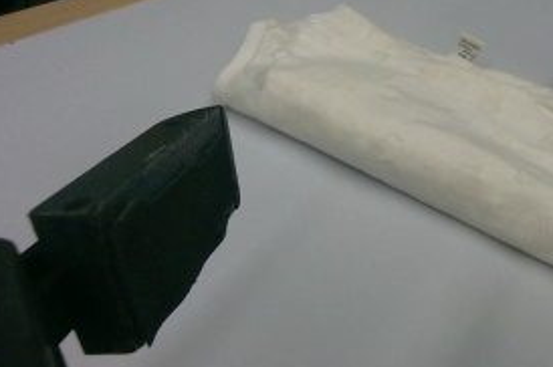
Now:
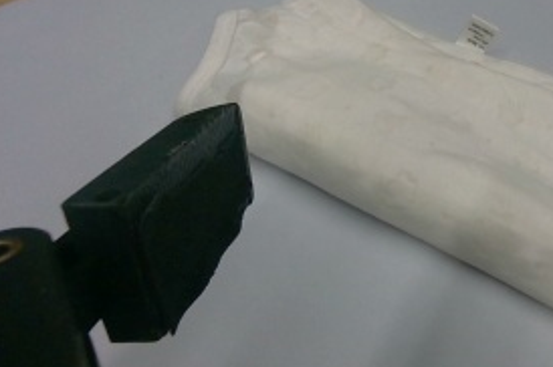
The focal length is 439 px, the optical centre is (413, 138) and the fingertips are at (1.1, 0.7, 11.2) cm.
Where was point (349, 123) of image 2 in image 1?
[352, 99]
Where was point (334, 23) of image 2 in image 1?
[345, 35]
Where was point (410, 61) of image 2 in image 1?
[407, 64]
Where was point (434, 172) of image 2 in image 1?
[418, 134]
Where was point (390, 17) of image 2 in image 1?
[394, 34]
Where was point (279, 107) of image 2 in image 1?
[296, 86]
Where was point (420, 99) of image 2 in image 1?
[412, 89]
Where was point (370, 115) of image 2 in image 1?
[369, 95]
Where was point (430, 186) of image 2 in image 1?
[413, 144]
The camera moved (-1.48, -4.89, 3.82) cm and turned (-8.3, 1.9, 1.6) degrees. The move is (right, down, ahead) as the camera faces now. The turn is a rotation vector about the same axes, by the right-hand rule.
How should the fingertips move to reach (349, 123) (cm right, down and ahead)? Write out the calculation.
Same point in image 1: (352, 99)
Lens distortion: small
Without the rotation = (352, 99) rotated by (8.3, -1.9, -1.6) degrees = (333, 35)
Disparity in y = 35 - 123 = -88 px
Pixels from centre = 35 - 138 = -103 px
Depth = (focal length · move down - pixels from centre · move ahead) / disparity = (439 · (-4.89) - (-103) · 3.82) / (-88) = (-2146.71 - (-393.46)) / (-88) = -1753.25 / (-88) = 19.9 cm
Right of the camera = (x - centre x) · depth / focal length = (349 - 413) · 19.9 / 439 = -2.9 cm
Down from the camera = (y - centre y) · depth / focal length = (123 - 138) · 19.9 / 439 = -0.7 cm
From the fingertips = (right, down, depth) - fingertips = (-2.9, -0.7, 19.9) - (1.1, 0.7, 11.2) = (-4.0, -1.4, 8.7) cm
Between the fingers? no
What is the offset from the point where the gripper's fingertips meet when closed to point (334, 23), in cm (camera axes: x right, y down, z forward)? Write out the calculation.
Same point in image 1: (345, 35)
Lens distortion: small
Without the rotation = (345, 35) rotated by (8.3, -1.9, -1.6) degrees = (323, -34)
Disparity in y = -34 - 23 = -57 px
Pixels from centre = -34 - 138 = -172 px
Depth = (focal length · move down - pixels from centre · move ahead) / disparity = (439 · (-4.89) - (-172) · 3.82) / (-57) = (-2146.71 - (-657.04)) / (-57) = -1489.67 / (-57) = 26.1 cm
Right of the camera = (x - centre x) · depth / focal length = (334 - 413) · 26.1 / 439 = -4.7 cm
Down from the camera = (y - centre y) · depth / focal length = (23 - 138) · 26.1 / 439 = -6.8 cm
From the fingertips = (right, down, depth) - fingertips = (-4.7, -6.8, 26.1) - (1.1, 0.7, 11.2) = (-5.8, -7.5, 14.9) cm
Between the fingers? no
